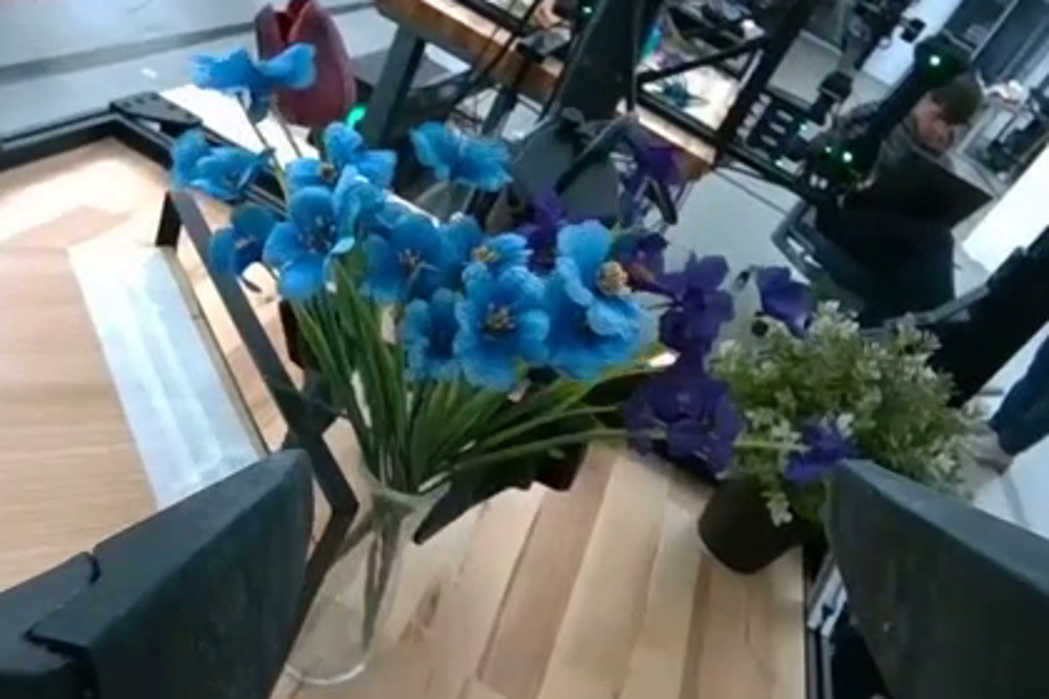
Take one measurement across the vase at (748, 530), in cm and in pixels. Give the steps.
Real span ≈ 7.0 cm
Edge pixels: (706, 502), (783, 553)
Span in the image = √((783 - 706)² + (553 - 502)²) = 92 px
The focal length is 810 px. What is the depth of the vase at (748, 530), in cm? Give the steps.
Depth = focal length · real span / span in the image = 810 · 7.0 / 92 = 61.6 cm
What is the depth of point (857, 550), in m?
0.109
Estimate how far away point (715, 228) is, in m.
3.408
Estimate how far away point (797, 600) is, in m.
0.654
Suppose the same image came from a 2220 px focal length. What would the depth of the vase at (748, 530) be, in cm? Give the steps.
Depth = focal length · real span / span in the image = 2220 · 7.0 / 92 = 168.9 cm
